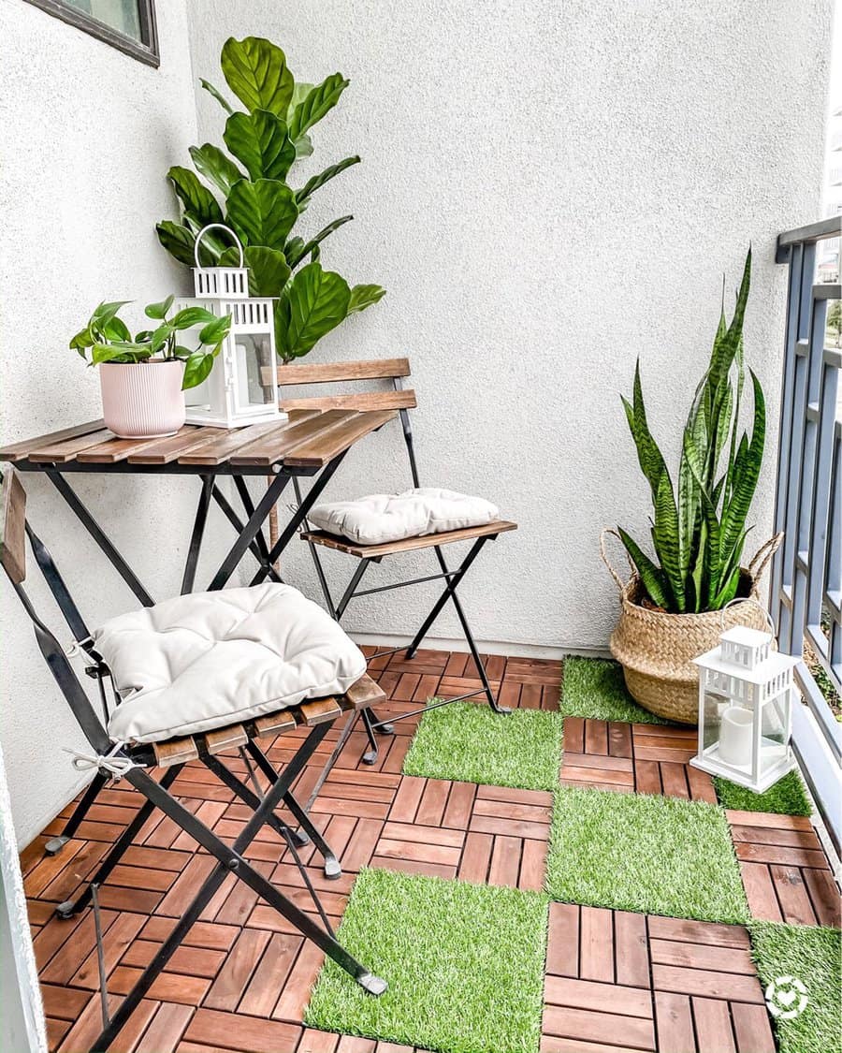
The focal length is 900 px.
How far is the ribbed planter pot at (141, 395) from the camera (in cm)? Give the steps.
Edge pixels: (101, 400), (185, 400)
Real span ≈ 19.3 cm
Span in the image = 185 - 101 = 84 px
Distance = focal length · real span / span in the image = 900 · 19.3 / 84 = 206.8 cm
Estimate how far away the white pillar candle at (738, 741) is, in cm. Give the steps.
Edge pixels: (737, 706), (735, 767)
Real span ≈ 15.7 cm
Span in the image = √((737 - 735)² + (767 - 706)²) = 61 px
Distance = focal length · real span / span in the image = 900 · 15.7 / 61 = 231.6 cm
